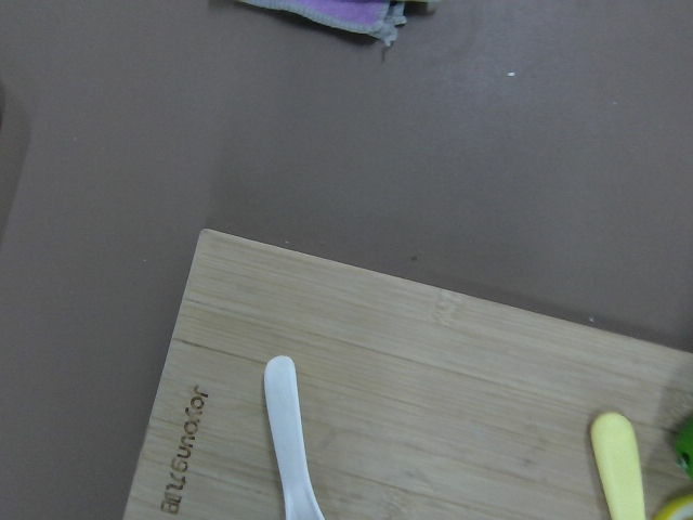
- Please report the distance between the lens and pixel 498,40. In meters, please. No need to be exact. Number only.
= 0.30
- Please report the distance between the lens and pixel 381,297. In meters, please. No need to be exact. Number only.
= 0.28
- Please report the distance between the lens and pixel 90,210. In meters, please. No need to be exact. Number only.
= 0.30
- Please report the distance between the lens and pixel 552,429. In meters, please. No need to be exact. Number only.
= 0.27
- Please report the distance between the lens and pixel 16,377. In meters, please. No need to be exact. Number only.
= 0.30
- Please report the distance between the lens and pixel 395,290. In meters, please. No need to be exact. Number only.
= 0.27
